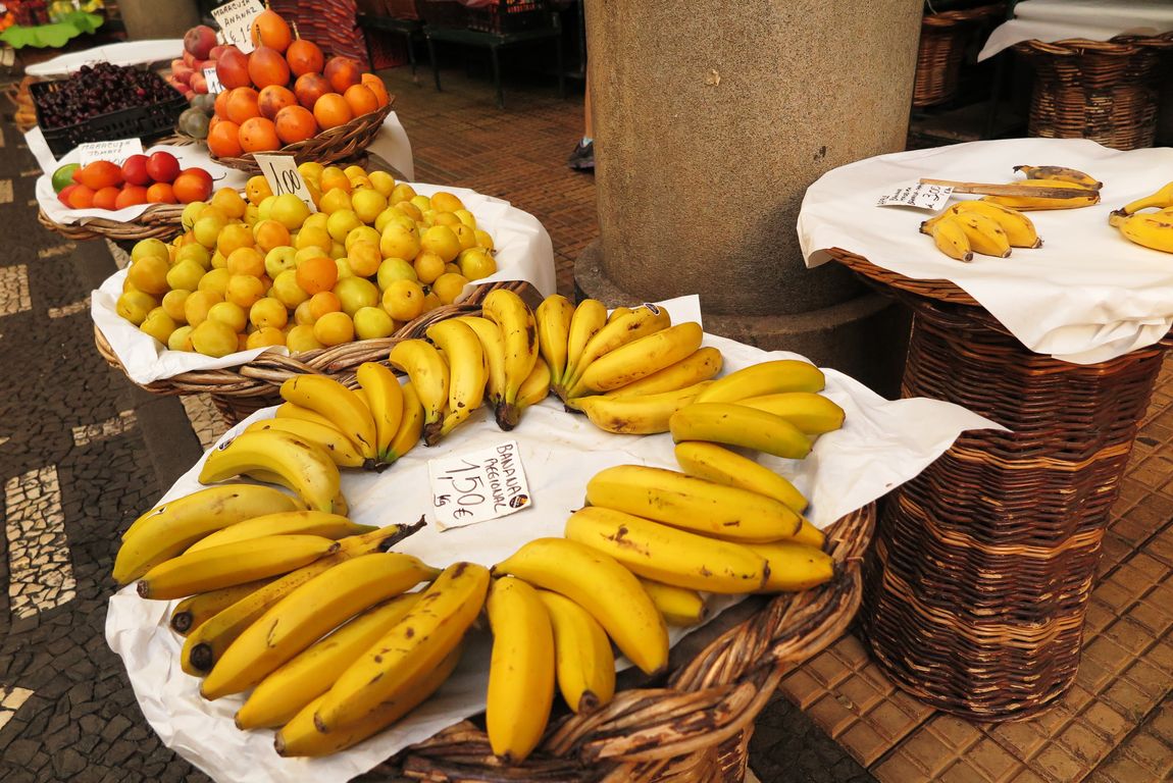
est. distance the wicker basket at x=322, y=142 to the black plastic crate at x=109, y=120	0.8 meters
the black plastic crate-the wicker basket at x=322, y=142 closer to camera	the wicker basket
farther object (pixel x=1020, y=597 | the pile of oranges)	the pile of oranges
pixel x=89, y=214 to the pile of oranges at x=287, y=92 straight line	0.5 meters
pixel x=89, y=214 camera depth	2.2 meters
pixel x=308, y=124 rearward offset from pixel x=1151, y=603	0.4 meters
